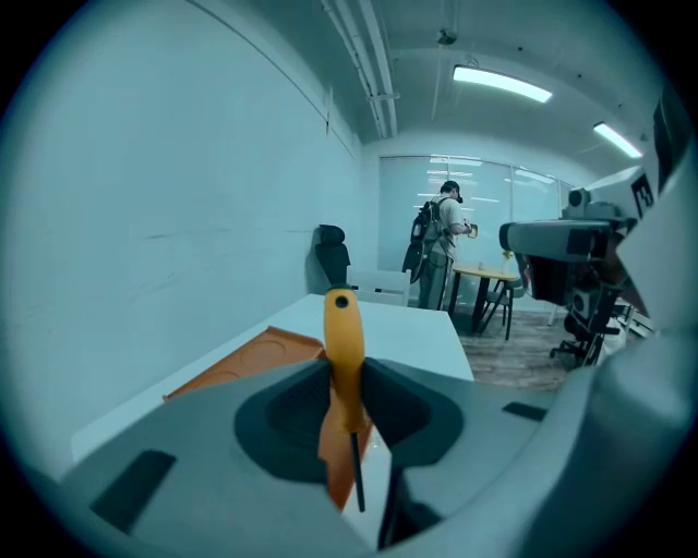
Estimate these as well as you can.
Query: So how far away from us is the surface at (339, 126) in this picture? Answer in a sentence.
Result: From where the picture was taken, the surface at (339, 126) is about 144.1 cm away.
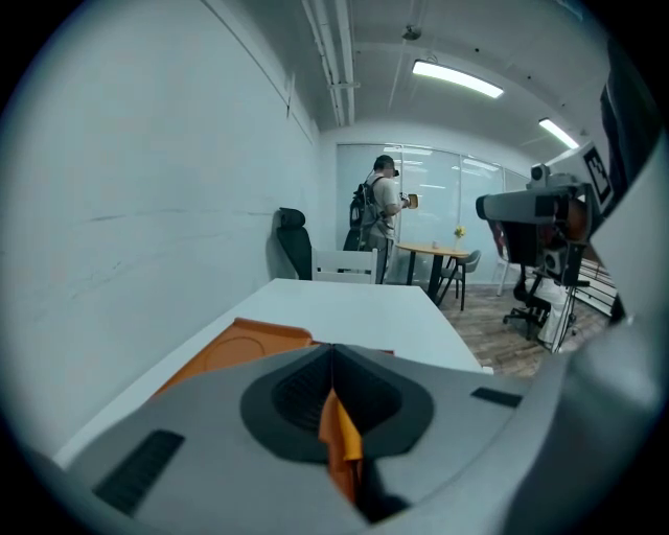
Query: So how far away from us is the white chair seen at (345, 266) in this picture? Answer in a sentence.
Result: From where the picture was taken, the white chair seen at (345, 266) is about 85.6 cm away.
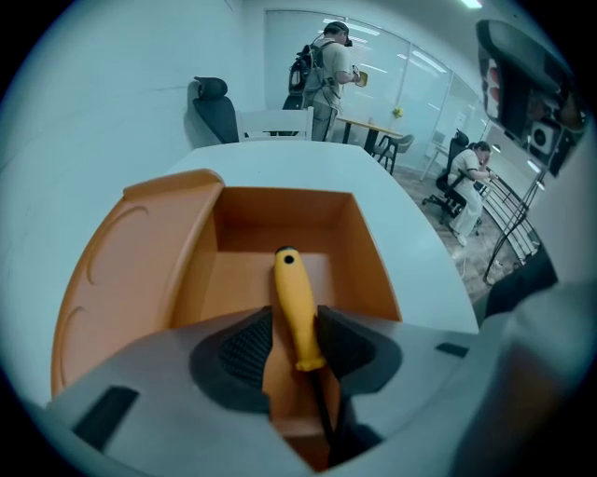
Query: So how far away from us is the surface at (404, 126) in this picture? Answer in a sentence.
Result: From where the picture was taken, the surface at (404, 126) is about 179.9 cm away.
